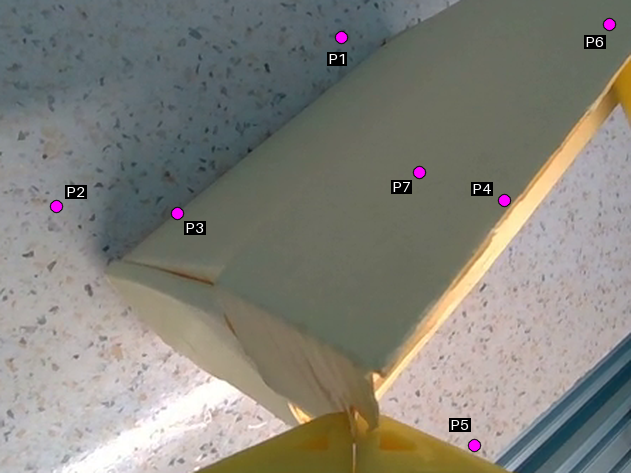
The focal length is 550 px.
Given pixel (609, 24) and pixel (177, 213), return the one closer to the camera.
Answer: pixel (609, 24)
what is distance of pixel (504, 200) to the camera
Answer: 92 mm
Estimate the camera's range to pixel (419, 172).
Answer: 109 mm
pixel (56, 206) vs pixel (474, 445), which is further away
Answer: pixel (474, 445)
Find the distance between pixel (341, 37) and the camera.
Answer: 229 mm
